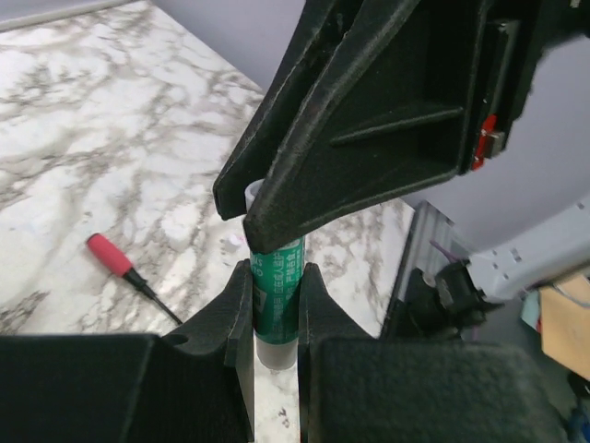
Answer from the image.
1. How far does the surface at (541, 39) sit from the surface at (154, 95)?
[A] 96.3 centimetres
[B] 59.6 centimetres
[B]
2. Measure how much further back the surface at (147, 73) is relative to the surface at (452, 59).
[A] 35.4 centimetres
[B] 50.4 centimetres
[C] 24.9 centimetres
[B]
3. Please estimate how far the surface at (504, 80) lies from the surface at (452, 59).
2.2 centimetres
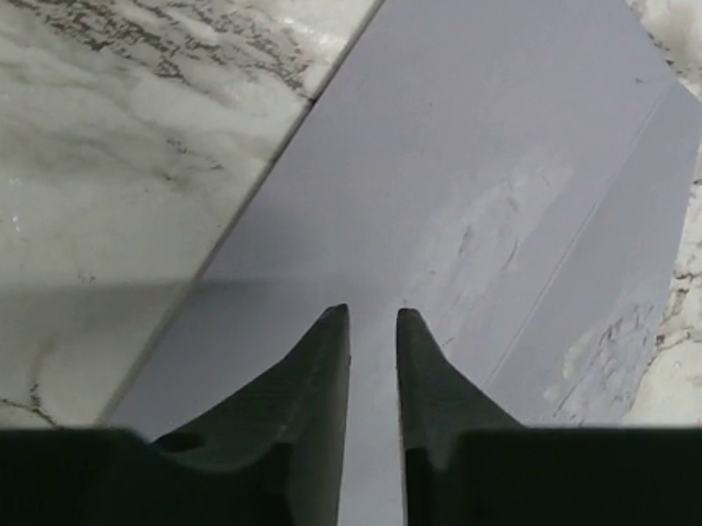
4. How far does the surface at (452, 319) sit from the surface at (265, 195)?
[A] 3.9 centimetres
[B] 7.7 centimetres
[B]
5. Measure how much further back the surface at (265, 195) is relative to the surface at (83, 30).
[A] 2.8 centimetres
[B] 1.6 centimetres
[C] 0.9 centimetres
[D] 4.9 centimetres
[A]
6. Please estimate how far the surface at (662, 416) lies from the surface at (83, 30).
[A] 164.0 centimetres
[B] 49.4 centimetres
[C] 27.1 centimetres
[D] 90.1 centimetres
[C]
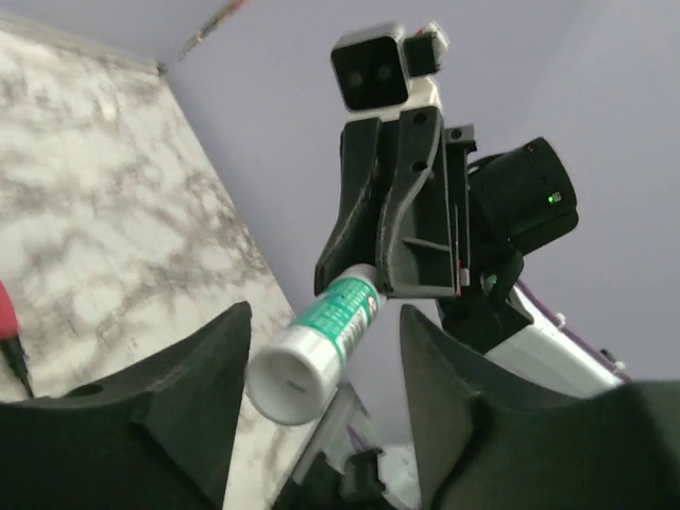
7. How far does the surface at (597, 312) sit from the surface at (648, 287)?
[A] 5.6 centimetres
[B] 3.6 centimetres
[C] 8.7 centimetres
[C]
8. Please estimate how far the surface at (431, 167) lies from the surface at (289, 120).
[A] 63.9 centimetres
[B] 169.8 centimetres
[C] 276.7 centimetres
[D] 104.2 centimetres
[A]
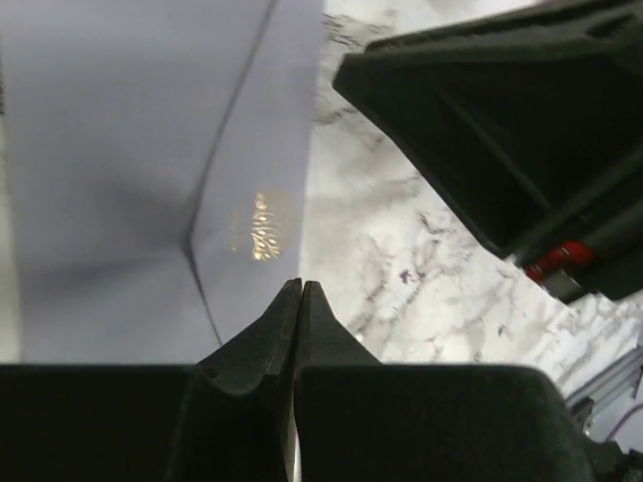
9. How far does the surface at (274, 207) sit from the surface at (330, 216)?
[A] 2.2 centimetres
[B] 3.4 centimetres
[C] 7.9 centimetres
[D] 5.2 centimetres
[B]
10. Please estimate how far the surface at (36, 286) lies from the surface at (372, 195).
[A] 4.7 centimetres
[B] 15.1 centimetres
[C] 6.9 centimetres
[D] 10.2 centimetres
[B]
